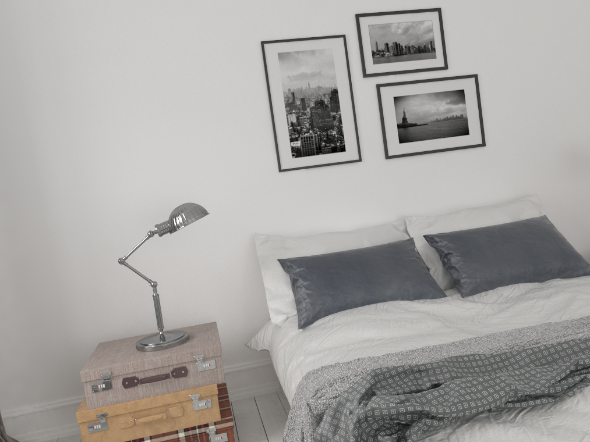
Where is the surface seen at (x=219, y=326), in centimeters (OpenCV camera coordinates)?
(-46, 65, 320)

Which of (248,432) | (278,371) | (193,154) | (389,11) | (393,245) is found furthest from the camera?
(389,11)

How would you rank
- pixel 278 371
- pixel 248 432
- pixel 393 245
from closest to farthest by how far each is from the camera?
pixel 278 371 < pixel 248 432 < pixel 393 245

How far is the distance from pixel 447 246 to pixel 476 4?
1.71 metres

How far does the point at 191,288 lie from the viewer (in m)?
3.15

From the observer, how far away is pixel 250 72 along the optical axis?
3.18 meters

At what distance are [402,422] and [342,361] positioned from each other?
675 mm

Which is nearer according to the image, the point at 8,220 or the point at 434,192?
the point at 8,220

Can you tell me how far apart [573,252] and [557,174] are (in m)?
0.92

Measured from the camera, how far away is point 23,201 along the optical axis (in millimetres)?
2954

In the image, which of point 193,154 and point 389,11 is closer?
point 193,154

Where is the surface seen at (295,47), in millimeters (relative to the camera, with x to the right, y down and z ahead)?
(0, -1085, 3224)

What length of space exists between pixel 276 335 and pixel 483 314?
40.9 inches

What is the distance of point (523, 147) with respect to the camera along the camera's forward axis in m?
3.57

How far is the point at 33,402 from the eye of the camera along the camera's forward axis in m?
3.00

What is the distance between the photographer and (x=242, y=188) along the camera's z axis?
320 cm

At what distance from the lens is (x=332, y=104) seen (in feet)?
10.8

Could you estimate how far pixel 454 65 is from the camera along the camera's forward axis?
3.45m

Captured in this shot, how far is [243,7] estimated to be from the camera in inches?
125

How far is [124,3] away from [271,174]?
1.32 m

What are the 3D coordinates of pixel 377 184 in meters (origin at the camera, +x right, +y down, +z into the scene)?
(0.54, -0.24, 3.37)

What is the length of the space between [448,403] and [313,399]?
0.45 meters

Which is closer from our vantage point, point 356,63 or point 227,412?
point 227,412
